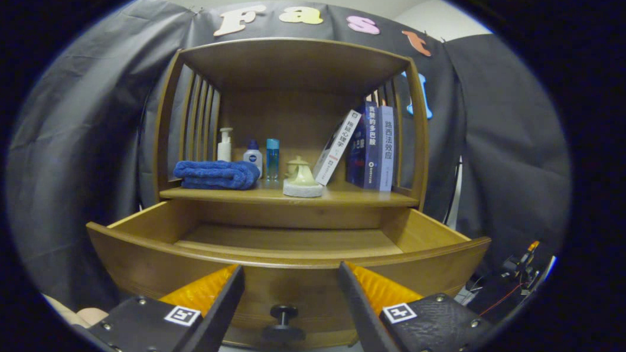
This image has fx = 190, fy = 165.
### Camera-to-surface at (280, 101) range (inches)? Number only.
25

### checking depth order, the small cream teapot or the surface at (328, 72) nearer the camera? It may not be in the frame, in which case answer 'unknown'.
small cream teapot

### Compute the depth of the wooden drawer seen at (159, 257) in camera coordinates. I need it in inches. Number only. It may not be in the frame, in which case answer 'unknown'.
5

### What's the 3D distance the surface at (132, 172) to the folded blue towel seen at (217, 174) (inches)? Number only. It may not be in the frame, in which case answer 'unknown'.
21

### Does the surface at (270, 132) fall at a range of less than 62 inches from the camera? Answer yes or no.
yes

